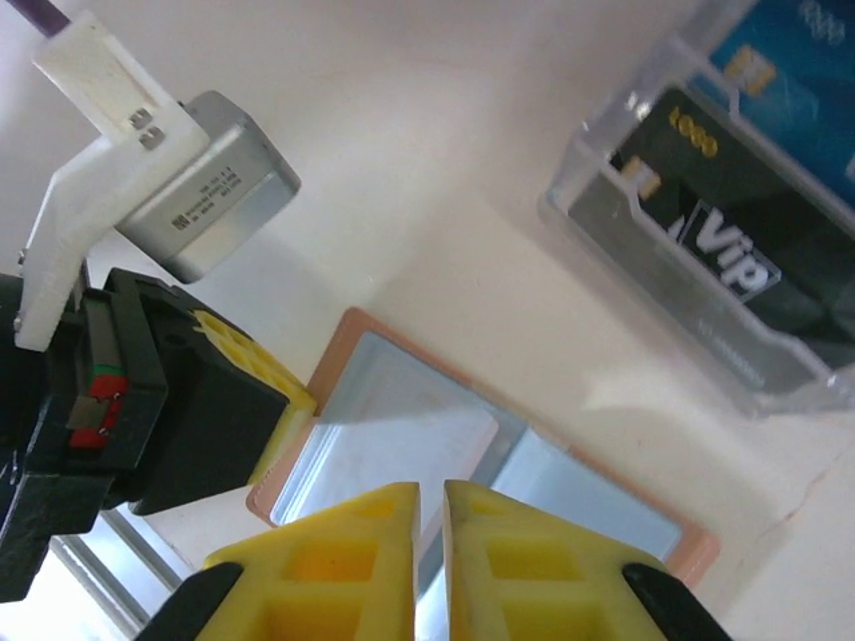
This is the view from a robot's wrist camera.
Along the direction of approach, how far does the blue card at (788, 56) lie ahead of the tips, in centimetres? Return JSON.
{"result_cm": 7.7}
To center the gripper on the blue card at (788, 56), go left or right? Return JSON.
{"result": "right"}
